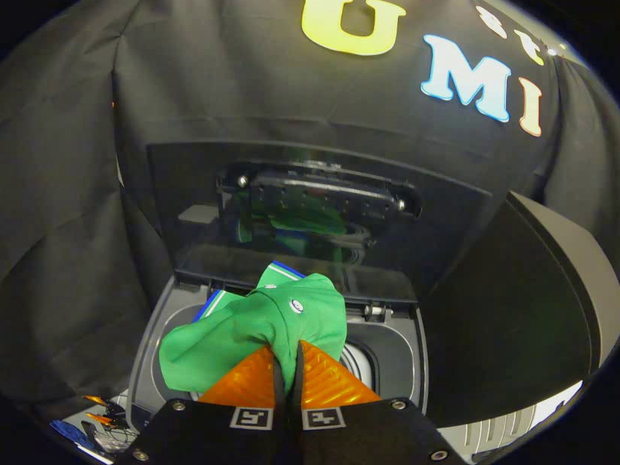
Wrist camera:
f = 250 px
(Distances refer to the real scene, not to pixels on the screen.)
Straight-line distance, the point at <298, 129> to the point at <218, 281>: 52 centimetres.
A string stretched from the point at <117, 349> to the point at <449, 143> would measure 139 centimetres.
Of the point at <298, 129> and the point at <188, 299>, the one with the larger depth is the point at <298, 129>.
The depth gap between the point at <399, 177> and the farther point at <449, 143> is 45 centimetres.
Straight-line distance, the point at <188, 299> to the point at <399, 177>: 31 centimetres.
